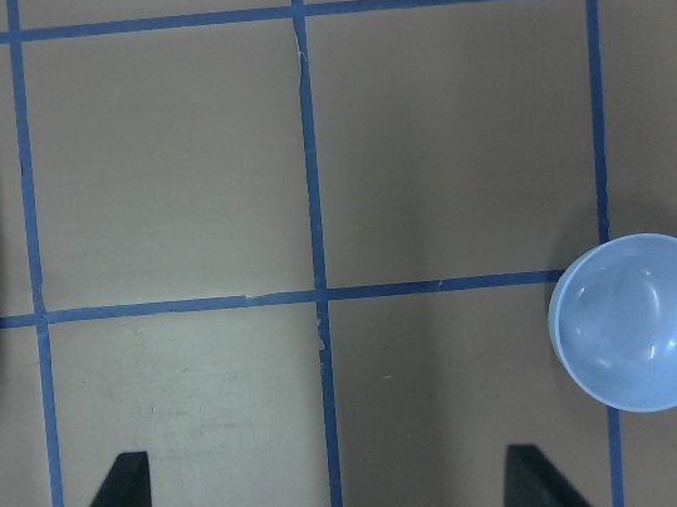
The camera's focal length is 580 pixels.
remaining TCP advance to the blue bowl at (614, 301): 32cm
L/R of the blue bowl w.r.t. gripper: right
